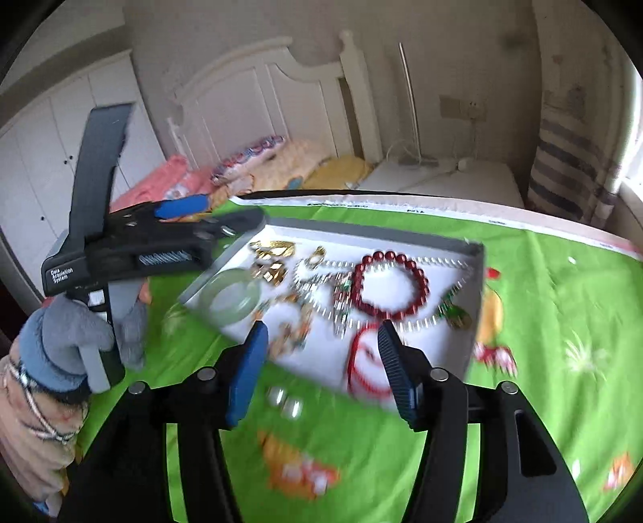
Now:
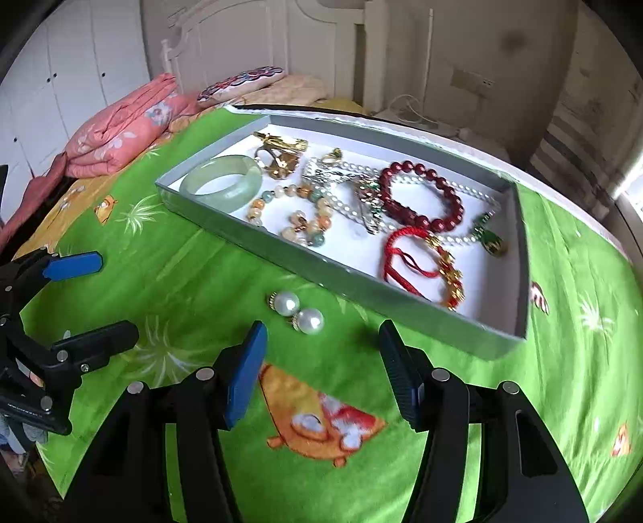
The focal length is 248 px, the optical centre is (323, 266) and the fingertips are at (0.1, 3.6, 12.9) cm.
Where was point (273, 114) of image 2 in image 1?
[270, 209]
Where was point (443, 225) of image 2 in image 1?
[404, 314]
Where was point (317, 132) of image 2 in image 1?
[305, 230]
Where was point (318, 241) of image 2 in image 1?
[299, 348]
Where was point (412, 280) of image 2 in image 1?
[370, 374]
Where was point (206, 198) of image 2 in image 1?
[217, 313]
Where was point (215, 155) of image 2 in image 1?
[221, 267]
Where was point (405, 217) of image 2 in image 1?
[370, 313]
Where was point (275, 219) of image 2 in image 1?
[271, 327]
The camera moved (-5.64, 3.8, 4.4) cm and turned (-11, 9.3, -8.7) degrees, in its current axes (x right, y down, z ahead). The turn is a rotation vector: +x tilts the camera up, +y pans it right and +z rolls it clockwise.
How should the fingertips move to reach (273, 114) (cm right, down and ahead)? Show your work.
Match in image 1: (270, 209)
Lens distortion: too large to triangulate
Depth: about 26.3 cm
Right of the camera: about -6.3 cm
Down from the camera: about -18.8 cm
From the fingertips = (right, down, depth) - fingertips = (-6.3, -18.8, 26.3) - (0.1, 3.6, 12.9) = (-6.4, -22.4, 13.4) cm
Between the fingers? no
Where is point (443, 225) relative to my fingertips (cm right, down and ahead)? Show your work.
Match in image 1: (404, 314)
Lens distortion: too large to triangulate
Depth: about 16.2 cm
Right of the camera: about 8.5 cm
Down from the camera: about -2.9 cm
From the fingertips = (right, down, depth) - fingertips = (8.5, -2.9, 16.2) - (0.1, 3.6, 12.9) = (8.4, -6.5, 3.3) cm
Between the fingers? no
